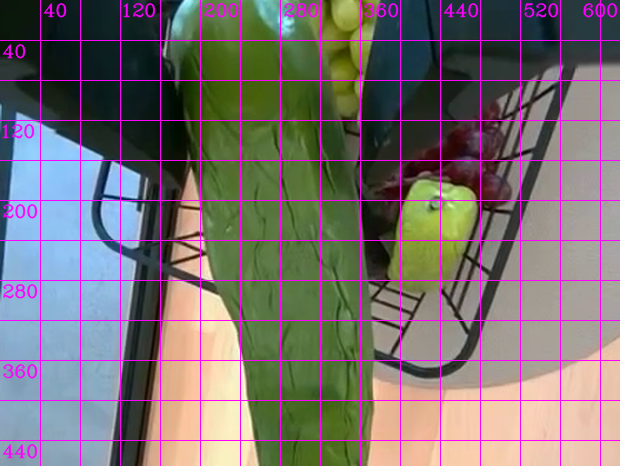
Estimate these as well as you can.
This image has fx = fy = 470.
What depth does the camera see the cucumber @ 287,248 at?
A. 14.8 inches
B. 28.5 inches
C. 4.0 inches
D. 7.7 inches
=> C.
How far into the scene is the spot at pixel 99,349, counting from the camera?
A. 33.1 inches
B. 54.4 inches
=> B.
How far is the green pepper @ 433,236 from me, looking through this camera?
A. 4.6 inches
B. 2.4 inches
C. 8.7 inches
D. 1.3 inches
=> C.
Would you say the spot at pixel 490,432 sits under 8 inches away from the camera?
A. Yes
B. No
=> B.
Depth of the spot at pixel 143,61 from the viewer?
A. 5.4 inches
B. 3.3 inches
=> B.
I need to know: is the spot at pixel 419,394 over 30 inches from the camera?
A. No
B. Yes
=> A.
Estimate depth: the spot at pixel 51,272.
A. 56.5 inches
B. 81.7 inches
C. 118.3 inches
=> A.
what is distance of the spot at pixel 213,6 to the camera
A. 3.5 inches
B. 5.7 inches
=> A.
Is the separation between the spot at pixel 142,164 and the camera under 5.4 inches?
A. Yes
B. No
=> A.
